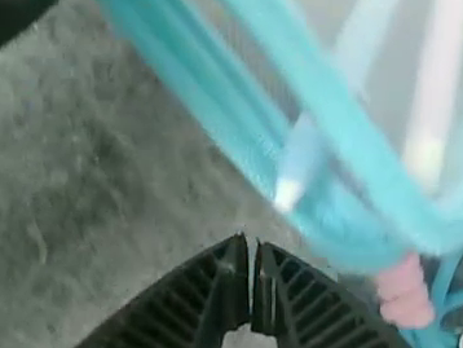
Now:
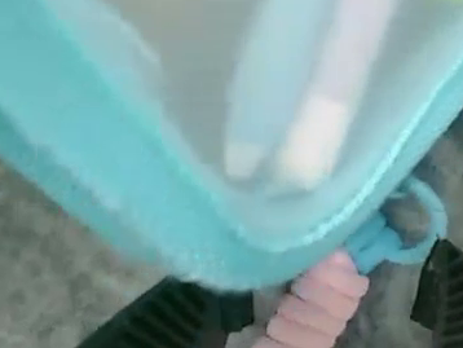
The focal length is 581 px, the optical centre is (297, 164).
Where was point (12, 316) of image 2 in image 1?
[155, 268]
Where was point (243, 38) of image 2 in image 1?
hidden
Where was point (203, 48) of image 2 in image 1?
[292, 104]
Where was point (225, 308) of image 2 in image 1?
on the gripper
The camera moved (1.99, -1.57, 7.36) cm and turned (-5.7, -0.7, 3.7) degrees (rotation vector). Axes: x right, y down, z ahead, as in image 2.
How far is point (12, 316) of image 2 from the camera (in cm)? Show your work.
In image 1: (155, 268)
Lens distortion: small
With the camera's turn undone = (155, 268) rotated by (5.7, 0.7, -3.7) degrees = (169, 218)
Disparity in x = 169 - 12 = 157 px
Pixels from centre = 169 - 297 = -128 px
Depth = (focal length * move right - pixels from centre * move ahead) / disparity = (581 * 1.99 - (-128) * 7.36) / 157 = (1156.19 - (-942.08)) / 157 = 2098.27 / 157 = 13.4 cm
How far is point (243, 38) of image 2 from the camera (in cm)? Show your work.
In image 1: hidden, so can't triangulate
Estimated depth: about 13.2 cm
